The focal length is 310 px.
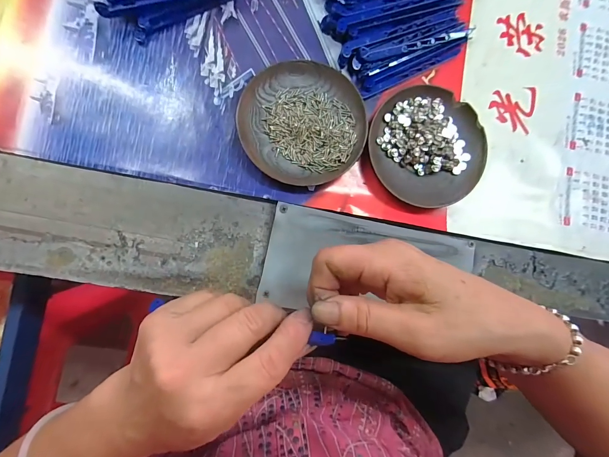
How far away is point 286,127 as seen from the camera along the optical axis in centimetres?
28.5

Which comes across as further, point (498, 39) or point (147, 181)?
point (498, 39)

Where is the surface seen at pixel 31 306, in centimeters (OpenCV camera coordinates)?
(-32.8, 9.4, 36.4)

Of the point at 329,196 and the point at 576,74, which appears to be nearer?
the point at 329,196

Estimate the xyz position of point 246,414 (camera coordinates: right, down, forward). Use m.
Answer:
(-0.061, 0.194, 0.322)

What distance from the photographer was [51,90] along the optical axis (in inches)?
10.57

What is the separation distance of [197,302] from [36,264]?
7.23 inches

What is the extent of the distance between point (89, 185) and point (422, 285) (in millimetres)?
286

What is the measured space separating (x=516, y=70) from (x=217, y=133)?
12.43 inches

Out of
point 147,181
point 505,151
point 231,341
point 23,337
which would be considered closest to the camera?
point 231,341

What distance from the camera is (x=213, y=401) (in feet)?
0.479

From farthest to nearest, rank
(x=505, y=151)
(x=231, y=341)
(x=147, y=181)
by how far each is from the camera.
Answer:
(x=505, y=151), (x=147, y=181), (x=231, y=341)

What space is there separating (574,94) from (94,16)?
0.486 metres

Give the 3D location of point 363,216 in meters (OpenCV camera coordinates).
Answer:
(0.056, -0.011, 0.293)

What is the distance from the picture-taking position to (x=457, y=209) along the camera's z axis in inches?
11.97

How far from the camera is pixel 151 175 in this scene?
275 millimetres

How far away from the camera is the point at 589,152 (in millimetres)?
330

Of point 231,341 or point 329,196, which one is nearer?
point 231,341

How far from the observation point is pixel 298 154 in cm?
28.6

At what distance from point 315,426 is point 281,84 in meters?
0.308

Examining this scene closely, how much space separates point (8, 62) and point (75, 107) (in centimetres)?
6.7

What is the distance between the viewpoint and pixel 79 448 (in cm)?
18.9

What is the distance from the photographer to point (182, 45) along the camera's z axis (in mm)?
287
